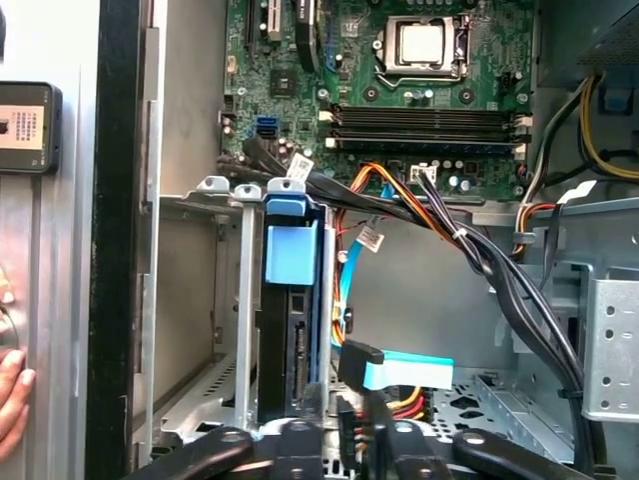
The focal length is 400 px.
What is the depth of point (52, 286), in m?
0.354
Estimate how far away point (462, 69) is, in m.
0.309
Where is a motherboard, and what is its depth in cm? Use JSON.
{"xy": [409, 85], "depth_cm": 31.3}
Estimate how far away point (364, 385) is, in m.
0.123
